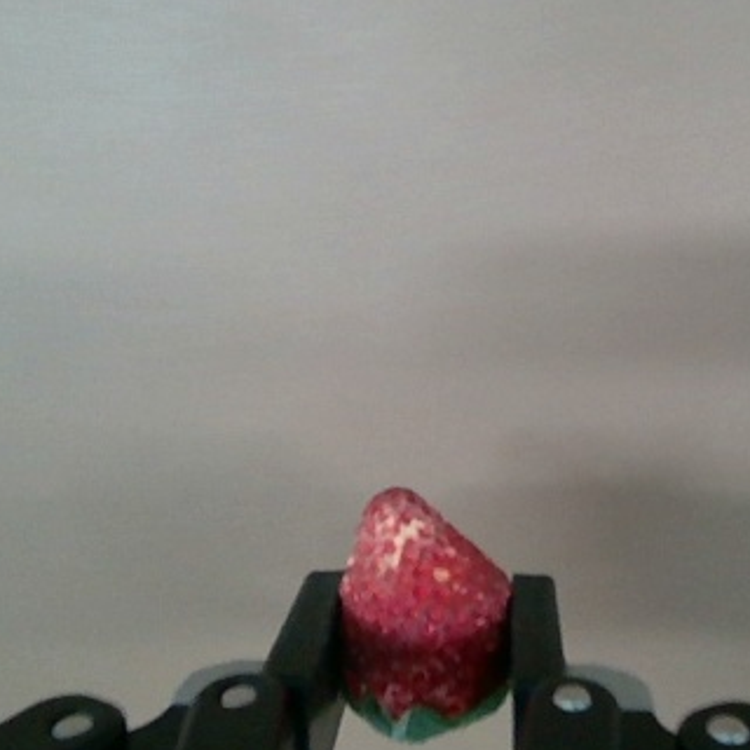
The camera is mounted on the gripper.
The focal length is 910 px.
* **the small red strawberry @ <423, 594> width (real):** 2.5 centimetres
